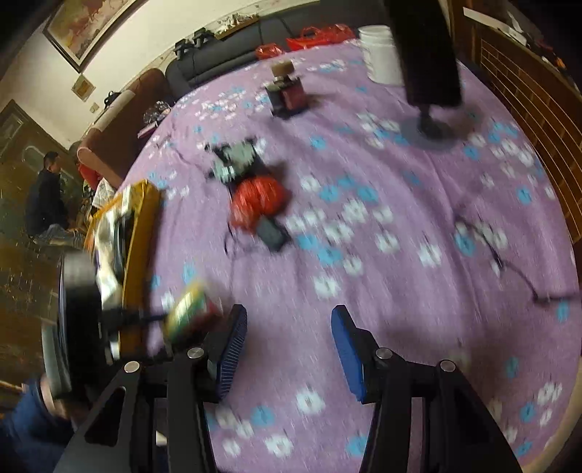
Depth estimate for the spot at pixel [372, 245], please. Report lengths in centimetres. Round it. Leave out the unit.
20
distance from camera to the spot at pixel [429, 99] in centimetres? Round it. Leave out the unit.
17
How far is the spot at pixel [436, 194] from where the picture was taken in centimetres? Round it. Leave out the unit.
19
Which is at a greater distance from the camera, the spot at pixel [269, 137] or the spot at pixel [123, 337]?
spot at pixel [269, 137]
What's the z-distance of the spot at pixel [341, 257] from the camera in centimetres? Round it. Leave out the unit.
21
What's the camera depth reading for the spot at pixel [306, 307] in centimetres? Round it. Leave out the unit.
20
Based on this photo, what's the distance between the spot at pixel [306, 307] and the spot at pixel [436, 194] in centimetres? Round it. Leave out the unit.
18
